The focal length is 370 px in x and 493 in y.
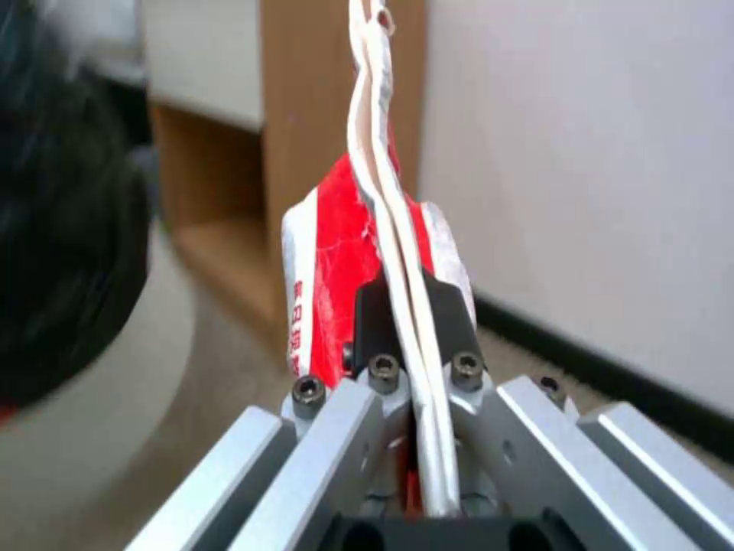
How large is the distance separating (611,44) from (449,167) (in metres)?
0.275

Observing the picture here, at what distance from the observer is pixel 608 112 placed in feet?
1.695

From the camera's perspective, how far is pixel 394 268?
0.118m

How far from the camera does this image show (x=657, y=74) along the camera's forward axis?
47.1cm

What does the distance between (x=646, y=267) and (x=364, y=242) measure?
21.23 inches

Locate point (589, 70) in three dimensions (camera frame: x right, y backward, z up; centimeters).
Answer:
(31.0, -52.1, 21.7)

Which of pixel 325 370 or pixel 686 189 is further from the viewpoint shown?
pixel 686 189

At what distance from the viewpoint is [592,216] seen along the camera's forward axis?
0.559 m

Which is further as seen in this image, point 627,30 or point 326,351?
point 627,30

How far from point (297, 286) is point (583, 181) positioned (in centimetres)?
54.3

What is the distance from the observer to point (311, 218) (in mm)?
173

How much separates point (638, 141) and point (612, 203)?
0.068 meters

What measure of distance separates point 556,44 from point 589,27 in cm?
4.3

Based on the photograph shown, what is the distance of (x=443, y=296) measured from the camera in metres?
0.123

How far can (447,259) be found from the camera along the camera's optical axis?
14.9 centimetres

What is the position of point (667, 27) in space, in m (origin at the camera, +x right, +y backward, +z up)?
(0.365, -0.455, 0.228)

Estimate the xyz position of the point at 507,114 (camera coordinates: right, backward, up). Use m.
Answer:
(0.229, -0.612, 0.199)

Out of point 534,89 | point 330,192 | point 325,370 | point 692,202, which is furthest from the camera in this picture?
point 534,89

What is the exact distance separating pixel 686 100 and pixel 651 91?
38 millimetres

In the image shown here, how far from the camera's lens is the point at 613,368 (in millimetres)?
579

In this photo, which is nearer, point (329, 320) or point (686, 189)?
point (329, 320)

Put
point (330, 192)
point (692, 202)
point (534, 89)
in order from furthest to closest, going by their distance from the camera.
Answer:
point (534, 89), point (692, 202), point (330, 192)

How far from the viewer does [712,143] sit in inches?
17.72
